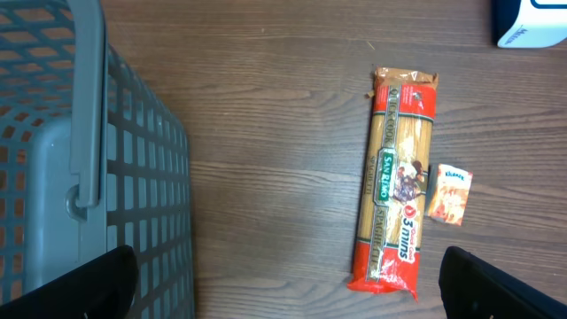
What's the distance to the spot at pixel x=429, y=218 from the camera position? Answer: I'd estimate 16.3 inches.
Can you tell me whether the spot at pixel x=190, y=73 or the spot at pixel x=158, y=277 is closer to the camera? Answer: The closer one is the spot at pixel x=158, y=277.
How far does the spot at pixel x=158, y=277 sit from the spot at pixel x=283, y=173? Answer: 8.6 inches
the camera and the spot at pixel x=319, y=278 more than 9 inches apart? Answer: yes
